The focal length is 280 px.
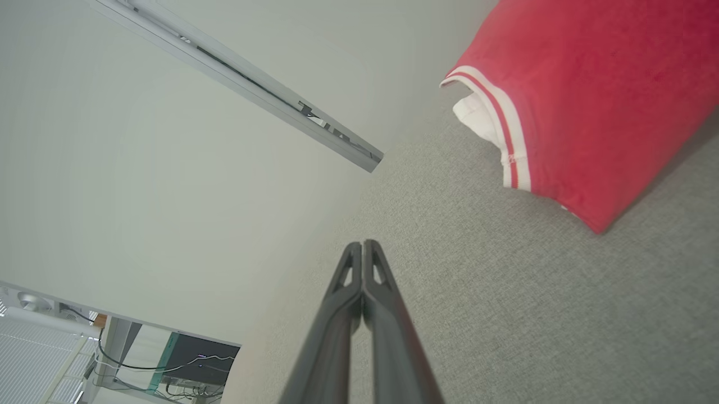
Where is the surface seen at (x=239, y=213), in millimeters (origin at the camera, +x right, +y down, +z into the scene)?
(-360, -32, 835)

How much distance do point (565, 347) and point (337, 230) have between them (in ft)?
1.18

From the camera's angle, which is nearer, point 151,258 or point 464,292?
point 464,292

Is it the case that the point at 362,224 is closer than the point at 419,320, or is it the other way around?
the point at 419,320

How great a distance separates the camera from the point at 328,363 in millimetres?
60

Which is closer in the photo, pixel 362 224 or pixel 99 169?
pixel 362 224

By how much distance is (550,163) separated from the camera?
0.16 m

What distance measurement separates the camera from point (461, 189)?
255mm

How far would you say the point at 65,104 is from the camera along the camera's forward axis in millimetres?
618

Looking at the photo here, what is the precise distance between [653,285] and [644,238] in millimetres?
24

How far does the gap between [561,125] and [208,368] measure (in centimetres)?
200.5

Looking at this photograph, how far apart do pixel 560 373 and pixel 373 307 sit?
13.6 cm

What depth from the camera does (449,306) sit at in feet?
0.70

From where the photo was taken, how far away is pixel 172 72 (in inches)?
24.12

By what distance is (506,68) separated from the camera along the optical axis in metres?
0.19

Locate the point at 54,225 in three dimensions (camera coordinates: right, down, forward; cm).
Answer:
(-91.6, 0.5, 79.5)

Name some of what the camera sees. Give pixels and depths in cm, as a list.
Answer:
- dark screen (196, 359): 159.3 cm

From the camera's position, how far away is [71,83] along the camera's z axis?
1.952 feet
